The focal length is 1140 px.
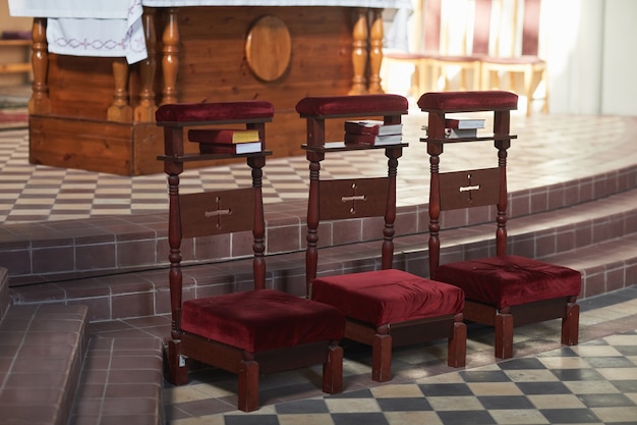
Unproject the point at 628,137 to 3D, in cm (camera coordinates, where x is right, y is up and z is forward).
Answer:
(269, 65, 994)

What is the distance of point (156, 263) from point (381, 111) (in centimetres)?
129

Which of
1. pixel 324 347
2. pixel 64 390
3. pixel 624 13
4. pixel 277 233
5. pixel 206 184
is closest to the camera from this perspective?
pixel 64 390

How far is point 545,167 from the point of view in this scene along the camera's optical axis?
26.2ft

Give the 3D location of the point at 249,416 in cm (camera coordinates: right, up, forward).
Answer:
(-27, -79, 445)

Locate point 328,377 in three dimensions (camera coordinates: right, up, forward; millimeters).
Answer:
(40, -677, 4703)

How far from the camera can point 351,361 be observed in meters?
5.23

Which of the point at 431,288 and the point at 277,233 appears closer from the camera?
the point at 431,288

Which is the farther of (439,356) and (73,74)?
(73,74)

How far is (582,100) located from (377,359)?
797cm

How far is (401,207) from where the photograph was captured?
6.34 metres

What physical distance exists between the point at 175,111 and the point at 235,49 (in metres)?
3.36

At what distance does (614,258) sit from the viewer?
6.79 m

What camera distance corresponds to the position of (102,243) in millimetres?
5297

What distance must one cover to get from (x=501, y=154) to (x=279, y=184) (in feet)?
6.04

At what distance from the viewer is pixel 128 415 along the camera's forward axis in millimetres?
4020

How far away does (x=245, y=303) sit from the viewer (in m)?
4.62

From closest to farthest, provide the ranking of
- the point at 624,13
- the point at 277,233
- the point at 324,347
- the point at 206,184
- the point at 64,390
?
1. the point at 64,390
2. the point at 324,347
3. the point at 277,233
4. the point at 206,184
5. the point at 624,13

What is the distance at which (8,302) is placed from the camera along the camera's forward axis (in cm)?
479

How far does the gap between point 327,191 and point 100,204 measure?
1661mm

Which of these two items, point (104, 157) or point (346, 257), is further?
point (104, 157)

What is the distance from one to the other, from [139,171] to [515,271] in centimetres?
294

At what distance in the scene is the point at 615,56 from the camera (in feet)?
39.1
